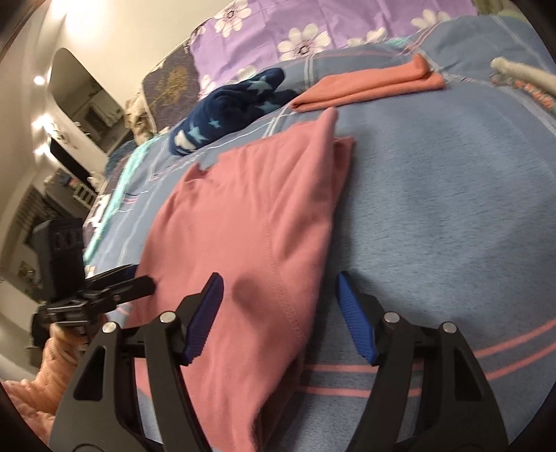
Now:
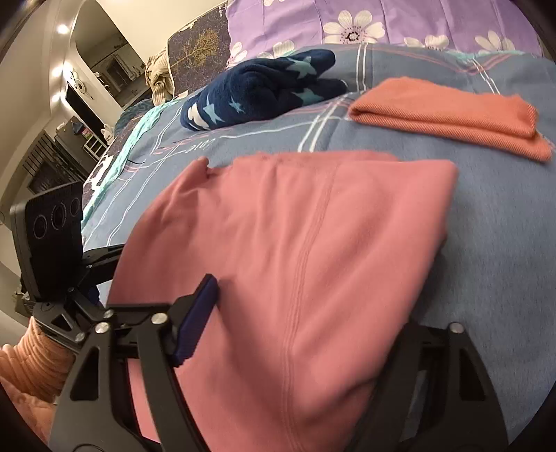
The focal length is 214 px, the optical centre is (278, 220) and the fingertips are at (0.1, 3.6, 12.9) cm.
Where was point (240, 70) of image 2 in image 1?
[213, 96]
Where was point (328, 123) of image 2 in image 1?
[280, 119]
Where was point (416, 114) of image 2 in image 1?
[334, 94]
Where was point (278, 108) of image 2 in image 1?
[246, 119]
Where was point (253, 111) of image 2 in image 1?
[228, 125]
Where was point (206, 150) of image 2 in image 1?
[197, 160]
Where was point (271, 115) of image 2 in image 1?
[242, 126]
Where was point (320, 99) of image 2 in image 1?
[278, 106]
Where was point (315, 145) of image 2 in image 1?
[272, 133]
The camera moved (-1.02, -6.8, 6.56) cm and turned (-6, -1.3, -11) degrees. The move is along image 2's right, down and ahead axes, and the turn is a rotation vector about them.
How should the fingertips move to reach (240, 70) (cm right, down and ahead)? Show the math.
In image 1: (213, 96)
Lens distortion: noticeable, but triangulation still works here
With the camera's turn undone = (213, 96) rotated by (6, 1.3, 11) degrees = (242, 54)
Shift in y = 54 - 70 = -16 px
Pixels from centre = 54 - 220 = -166 px
Depth = (focal length · move down - pixels from centre · move ahead) / shift = (214 · (-6.8) - (-166) · 6.56) / (-16) = (-1455.2 - (-1088.96)) / (-16) = -366.24 / (-16) = 22.9 cm
Right of the camera ≈ -5.1 cm
Down from the camera ≈ -19.9 cm
From the fingertips = (right, down, depth) - fingertips = (-5.1, -19.9, 22.9) - (0.1, 3.6, 12.9) = (-5.2, -23.5, 10.0) cm
Would the fingertips close on that exact spot? no
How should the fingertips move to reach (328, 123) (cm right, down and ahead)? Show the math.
In image 1: (280, 119)
Lens distortion: too large to triangulate
Estimated depth ≈ 18.4 cm
Right of the camera ≈ 4.7 cm
Down from the camera ≈ -9.2 cm
From the fingertips = (right, down, depth) - fingertips = (4.7, -9.2, 18.4) - (0.1, 3.6, 12.9) = (4.6, -12.8, 5.5) cm
Would the fingertips close on that exact spot? no
